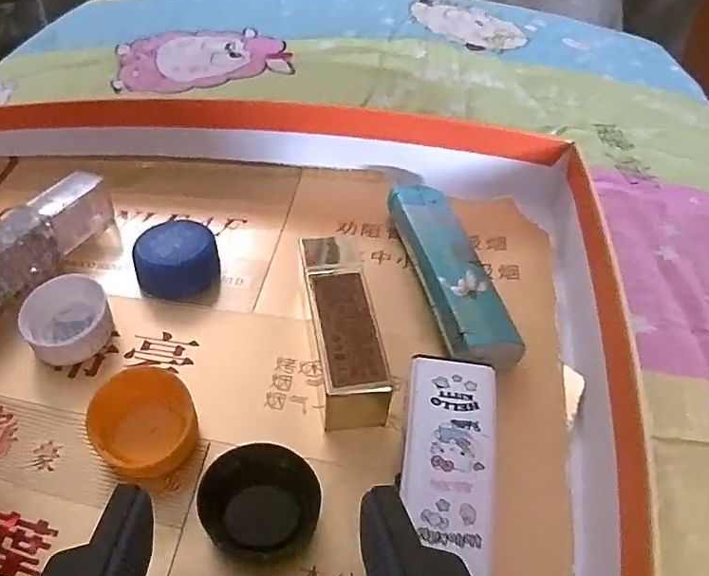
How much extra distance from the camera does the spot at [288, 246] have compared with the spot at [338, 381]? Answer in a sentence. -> The extra depth of the spot at [288, 246] over the spot at [338, 381] is 6.4 cm.
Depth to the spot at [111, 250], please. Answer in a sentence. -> The estimated depth of the spot at [111, 250] from the camera is 20.9 cm.
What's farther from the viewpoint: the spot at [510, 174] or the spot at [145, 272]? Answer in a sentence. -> For the spot at [510, 174] versus the spot at [145, 272], the deeper object is the spot at [510, 174].
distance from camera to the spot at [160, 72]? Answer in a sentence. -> In this image, the depth of the spot at [160, 72] is roughly 33.4 cm.
